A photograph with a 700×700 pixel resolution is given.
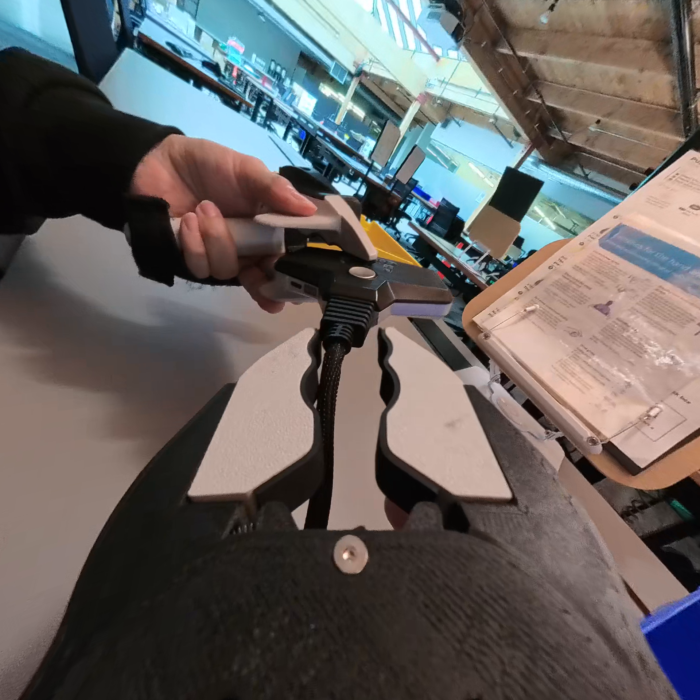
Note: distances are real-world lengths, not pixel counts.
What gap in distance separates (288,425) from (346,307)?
0.250 feet

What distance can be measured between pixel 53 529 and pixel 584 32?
6.47 metres

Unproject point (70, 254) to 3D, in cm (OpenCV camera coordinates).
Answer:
(-27.3, -9.3, 28.7)

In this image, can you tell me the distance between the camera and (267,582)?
0.05 metres

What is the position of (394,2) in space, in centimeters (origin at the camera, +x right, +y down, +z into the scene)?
(69.3, -543.0, 459.2)

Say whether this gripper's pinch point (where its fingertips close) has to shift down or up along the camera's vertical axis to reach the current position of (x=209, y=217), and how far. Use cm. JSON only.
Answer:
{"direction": "up", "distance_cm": 7.6}

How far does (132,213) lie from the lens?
0.18 meters

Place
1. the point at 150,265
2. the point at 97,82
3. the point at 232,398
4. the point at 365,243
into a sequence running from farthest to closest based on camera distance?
the point at 97,82 → the point at 150,265 → the point at 365,243 → the point at 232,398

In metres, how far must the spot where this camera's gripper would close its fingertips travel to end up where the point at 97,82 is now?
1.30

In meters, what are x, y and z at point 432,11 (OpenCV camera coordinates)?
(1.105, -4.534, 3.929)

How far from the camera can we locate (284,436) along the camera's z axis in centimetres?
7.6

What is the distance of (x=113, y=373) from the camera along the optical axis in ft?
0.74

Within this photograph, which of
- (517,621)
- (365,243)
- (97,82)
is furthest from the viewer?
(97,82)

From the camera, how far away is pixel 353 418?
0.33 meters

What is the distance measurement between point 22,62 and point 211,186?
0.428 feet

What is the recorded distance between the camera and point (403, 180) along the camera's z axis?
3.05 meters

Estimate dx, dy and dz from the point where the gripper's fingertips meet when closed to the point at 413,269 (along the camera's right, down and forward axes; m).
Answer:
(0.039, -0.041, 0.036)

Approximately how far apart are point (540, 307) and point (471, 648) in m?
0.52

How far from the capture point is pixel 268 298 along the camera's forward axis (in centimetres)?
20.3

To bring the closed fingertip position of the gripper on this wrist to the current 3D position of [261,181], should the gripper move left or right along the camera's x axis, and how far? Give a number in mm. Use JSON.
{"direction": "left", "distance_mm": 56}

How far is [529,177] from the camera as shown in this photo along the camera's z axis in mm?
1680

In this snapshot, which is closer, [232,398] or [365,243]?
[232,398]

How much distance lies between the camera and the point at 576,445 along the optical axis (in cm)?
38.8

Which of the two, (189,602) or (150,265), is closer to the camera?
(189,602)

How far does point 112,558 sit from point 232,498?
2.1cm

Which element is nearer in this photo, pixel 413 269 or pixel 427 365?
pixel 427 365

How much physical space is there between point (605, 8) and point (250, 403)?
589.2 cm
